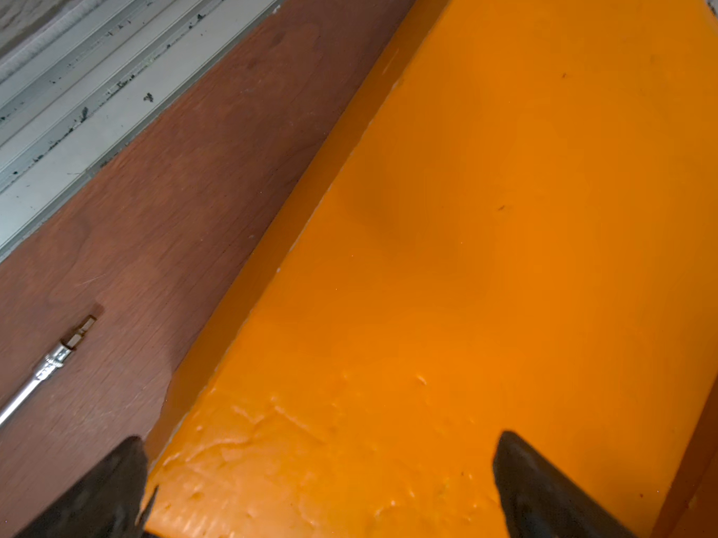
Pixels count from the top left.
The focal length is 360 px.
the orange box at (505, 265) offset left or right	3.1 inches to the right.
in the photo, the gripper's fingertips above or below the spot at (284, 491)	Above.
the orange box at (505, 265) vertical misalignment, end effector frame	0.4 inches up.
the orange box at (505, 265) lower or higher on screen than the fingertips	Higher.
